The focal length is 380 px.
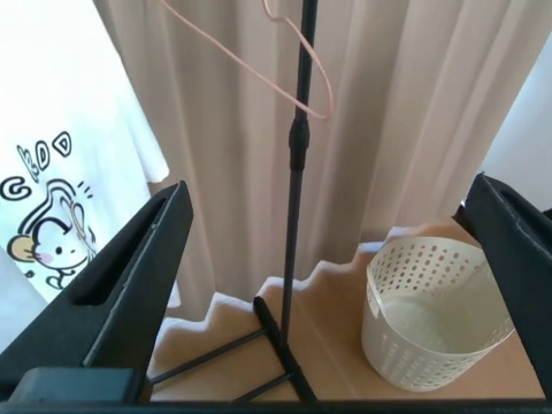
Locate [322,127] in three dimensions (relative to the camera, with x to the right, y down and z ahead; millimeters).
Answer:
(115, -196, 916)

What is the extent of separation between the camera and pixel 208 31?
0.654 meters

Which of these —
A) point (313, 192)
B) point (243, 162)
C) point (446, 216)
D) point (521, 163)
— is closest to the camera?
point (243, 162)

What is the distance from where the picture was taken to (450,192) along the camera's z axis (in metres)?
1.453

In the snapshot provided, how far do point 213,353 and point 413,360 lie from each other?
0.600 meters

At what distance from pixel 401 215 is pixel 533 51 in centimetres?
67.1

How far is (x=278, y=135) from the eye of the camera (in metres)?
0.907

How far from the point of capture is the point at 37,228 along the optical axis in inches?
19.14

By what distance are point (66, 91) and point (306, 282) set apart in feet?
3.433

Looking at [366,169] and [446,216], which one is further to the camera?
[446,216]

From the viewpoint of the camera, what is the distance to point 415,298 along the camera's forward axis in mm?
1278

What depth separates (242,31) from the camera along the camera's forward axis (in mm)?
665

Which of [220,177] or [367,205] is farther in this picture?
[367,205]

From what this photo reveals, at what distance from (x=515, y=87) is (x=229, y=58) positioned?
0.989 metres

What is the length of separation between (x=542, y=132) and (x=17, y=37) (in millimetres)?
1354

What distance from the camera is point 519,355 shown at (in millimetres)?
1175

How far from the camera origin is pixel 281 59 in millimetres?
774

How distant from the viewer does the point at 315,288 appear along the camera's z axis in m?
1.364

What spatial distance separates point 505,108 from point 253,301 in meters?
1.077

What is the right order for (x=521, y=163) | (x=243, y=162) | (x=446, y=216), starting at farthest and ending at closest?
(x=446, y=216), (x=521, y=163), (x=243, y=162)

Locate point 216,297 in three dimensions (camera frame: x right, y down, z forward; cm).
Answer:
(-20.5, 31.7, 134.2)

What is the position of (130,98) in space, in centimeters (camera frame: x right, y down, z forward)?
(-22.6, -17.1, 60.7)
